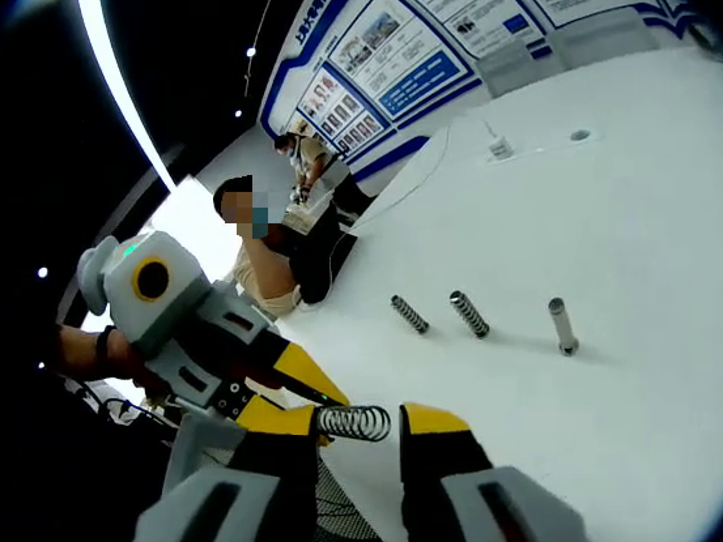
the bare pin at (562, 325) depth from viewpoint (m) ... 0.15
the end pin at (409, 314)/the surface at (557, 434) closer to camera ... surface at (557, 434)
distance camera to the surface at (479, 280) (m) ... 0.30
